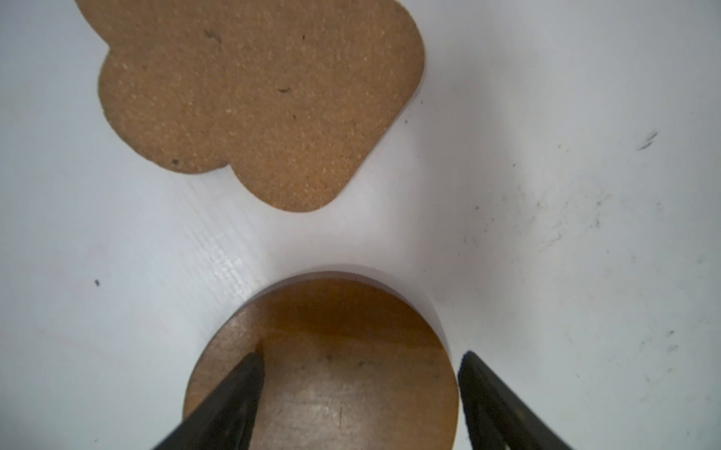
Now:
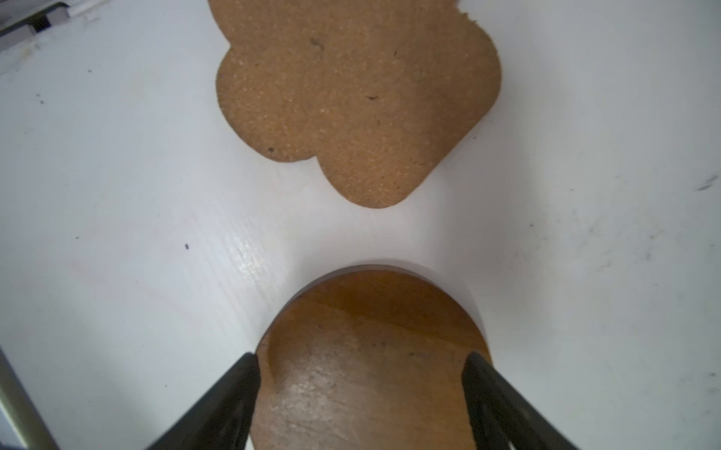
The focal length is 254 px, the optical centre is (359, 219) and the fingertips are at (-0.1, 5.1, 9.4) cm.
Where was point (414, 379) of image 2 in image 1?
[368, 390]
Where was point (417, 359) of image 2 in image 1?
[368, 368]
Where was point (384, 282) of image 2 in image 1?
[322, 292]
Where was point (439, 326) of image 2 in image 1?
[387, 329]
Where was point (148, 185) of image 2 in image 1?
[33, 218]
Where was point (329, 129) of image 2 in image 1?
[239, 131]
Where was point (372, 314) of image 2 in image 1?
[313, 328]
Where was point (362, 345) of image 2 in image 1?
[306, 363]
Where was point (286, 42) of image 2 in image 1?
[176, 37]
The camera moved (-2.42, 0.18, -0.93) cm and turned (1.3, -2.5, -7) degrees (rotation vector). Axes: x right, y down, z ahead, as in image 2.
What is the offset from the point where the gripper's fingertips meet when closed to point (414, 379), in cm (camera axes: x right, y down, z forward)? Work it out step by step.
Same point in image 1: (368, 390)
Lens distortion: small
Without the rotation = (368, 390) rotated by (-1.3, 2.5, 7) degrees = (358, 399)
Parallax in x = 358 - 414 = -56 px
Pixels from centre = 358 - 359 = -1 px
Depth = (focal length * move right - pixels from centre * move ahead) / parallax = (254 * (-2.42) - (-1) * (-0.93)) / (-56) = (-614.68 - 0.93) / (-56) = -615.61 / (-56) = 11.0 cm
Right of the camera ~ 2.4 cm
Down from the camera ~ 6.5 cm
From the fingertips = (right, down, depth) - fingertips = (2.4, 6.5, 11.0) - (-0.1, 5.1, 9.4) = (2.5, 1.4, 1.6) cm
Between the fingers? no
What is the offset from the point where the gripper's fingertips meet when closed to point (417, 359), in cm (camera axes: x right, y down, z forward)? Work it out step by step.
Same point in image 1: (368, 368)
Lens distortion: small
Without the rotation = (368, 368) rotated by (-1.3, 2.5, 7) degrees = (360, 377)
Parallax in x = 360 - 417 = -57 px
Pixels from centre = 360 - 359 = 1 px
Depth = (focal length * move right - pixels from centre * move ahead) / parallax = (254 * (-2.42) - 1 * (-0.93)) / (-57) = (-614.68 - (-0.93)) / (-57) = -613.75 / (-57) = 10.8 cm
Right of the camera ~ 2.5 cm
Down from the camera ~ 5.6 cm
From the fingertips = (right, down, depth) - fingertips = (2.5, 5.6, 10.8) - (-0.1, 5.1, 9.4) = (2.6, 0.5, 1.4) cm
Between the fingers? maybe
